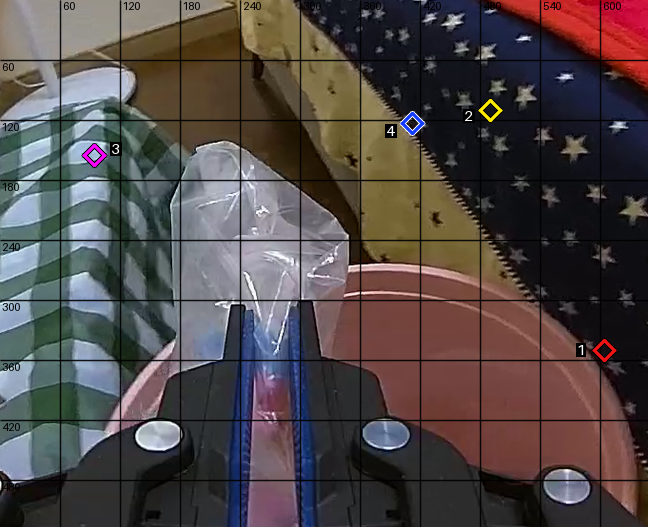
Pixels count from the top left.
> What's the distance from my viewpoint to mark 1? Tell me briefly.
0.249 m, roughly.
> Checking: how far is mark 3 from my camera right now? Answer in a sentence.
Its depth is about 0.461 m.
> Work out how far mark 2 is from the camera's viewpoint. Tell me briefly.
0.281 m from the camera.
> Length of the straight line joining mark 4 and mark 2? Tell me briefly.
Just about 0.100 m.
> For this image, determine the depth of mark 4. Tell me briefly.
0.376 m.
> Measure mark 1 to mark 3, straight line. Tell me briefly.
Approximately 0.409 m.
